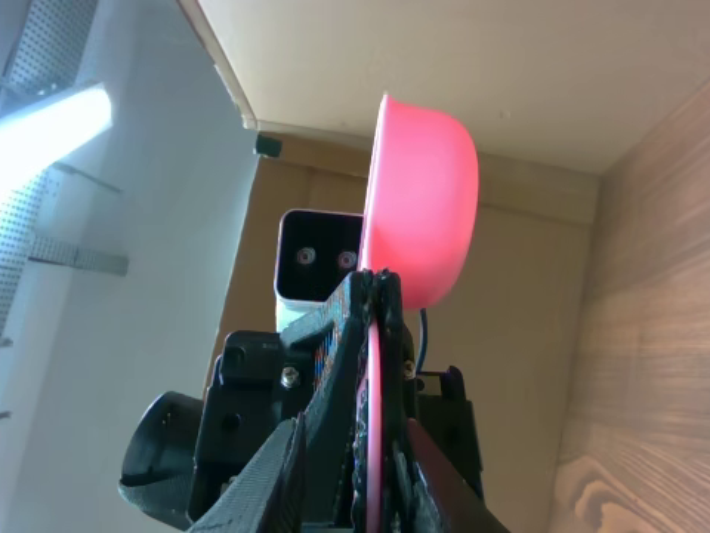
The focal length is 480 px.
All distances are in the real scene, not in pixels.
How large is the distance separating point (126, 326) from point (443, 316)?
1772mm

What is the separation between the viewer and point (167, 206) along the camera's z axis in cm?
226.4

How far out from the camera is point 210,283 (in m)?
2.21

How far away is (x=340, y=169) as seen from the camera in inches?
41.96

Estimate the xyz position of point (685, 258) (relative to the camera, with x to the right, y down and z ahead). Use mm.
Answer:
(433, -11, 625)

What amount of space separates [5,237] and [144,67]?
40.95 inches

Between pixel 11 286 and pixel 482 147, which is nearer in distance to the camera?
pixel 482 147

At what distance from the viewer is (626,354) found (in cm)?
73.1

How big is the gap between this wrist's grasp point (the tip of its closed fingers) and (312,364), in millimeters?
67

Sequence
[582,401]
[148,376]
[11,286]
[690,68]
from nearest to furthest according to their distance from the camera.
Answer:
[690,68] → [582,401] → [11,286] → [148,376]

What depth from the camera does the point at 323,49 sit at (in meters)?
0.77

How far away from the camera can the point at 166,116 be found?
230.4 centimetres

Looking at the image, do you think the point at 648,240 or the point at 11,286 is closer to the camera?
the point at 648,240

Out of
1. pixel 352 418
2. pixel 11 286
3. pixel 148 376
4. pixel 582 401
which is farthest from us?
pixel 148 376

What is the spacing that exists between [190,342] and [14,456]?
3.237 ft

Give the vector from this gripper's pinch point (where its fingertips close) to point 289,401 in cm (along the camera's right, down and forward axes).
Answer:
(-2.2, 1.2, 7.0)

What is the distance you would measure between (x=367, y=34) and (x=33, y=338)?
2.16 metres

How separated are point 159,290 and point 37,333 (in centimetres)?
57.6

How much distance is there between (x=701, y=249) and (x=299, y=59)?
0.66 meters

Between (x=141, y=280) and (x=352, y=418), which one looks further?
(x=141, y=280)

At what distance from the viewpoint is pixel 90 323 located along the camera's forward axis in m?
2.25

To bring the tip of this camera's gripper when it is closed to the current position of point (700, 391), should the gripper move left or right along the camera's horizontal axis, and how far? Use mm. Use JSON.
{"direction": "right", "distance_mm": 391}

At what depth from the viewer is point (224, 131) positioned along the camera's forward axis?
7.442ft

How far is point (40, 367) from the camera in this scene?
2.23m

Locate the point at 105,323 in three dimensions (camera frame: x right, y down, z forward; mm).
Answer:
(-1175, 268, 2242)

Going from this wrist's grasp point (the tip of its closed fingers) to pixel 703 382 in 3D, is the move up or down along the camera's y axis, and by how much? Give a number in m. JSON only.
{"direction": "down", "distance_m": 0.096}

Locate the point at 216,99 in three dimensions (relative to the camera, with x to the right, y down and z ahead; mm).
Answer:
(-663, -798, 2285)
